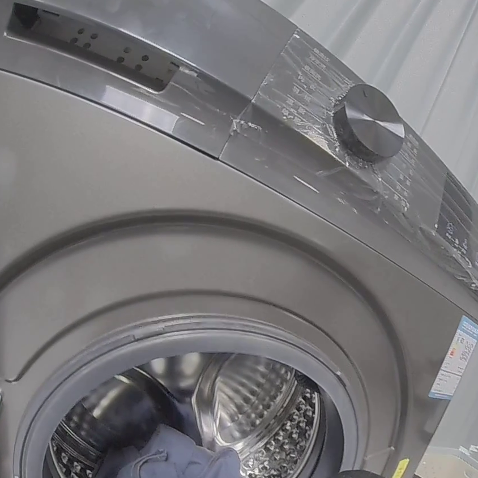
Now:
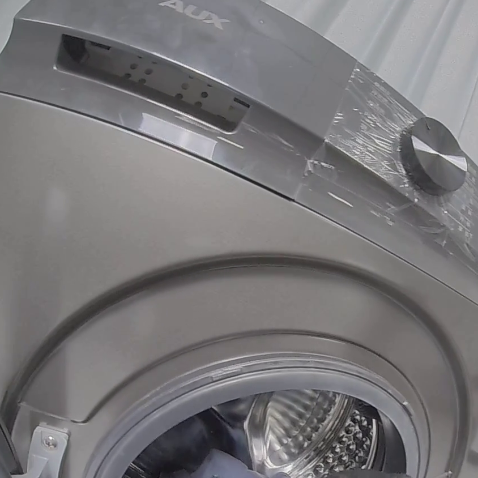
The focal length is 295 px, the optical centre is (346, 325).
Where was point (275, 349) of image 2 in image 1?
[202, 309]
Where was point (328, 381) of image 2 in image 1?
[255, 345]
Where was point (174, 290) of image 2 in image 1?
[102, 247]
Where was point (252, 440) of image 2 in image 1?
[201, 416]
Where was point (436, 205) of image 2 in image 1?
[370, 172]
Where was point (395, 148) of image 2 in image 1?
[327, 112]
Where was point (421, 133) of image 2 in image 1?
[356, 99]
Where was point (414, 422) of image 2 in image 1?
[349, 393]
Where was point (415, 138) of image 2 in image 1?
[349, 103]
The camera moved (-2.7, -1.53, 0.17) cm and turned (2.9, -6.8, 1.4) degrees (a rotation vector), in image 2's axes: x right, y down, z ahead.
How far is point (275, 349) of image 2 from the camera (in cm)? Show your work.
Same point in image 1: (202, 309)
Lens distortion: too large to triangulate
Depth by eye: about 19.7 cm
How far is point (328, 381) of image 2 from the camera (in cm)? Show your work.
Same point in image 1: (255, 345)
Lens distortion: small
Corrected for the turn = (255, 345) rotated by (-2.9, 6.8, -1.4) degrees = (292, 361)
Shift in x = 292 - 328 = -36 px
Pixels from centre = 292 - 346 = -54 px
Depth = (focal length * move right - pixels from centre * move ahead) / shift = (295 * (-2.7) - (-54) * 0.17) / (-36) = (-796.5 - (-9.18)) / (-36) = -787.32 / (-36) = 21.9 cm
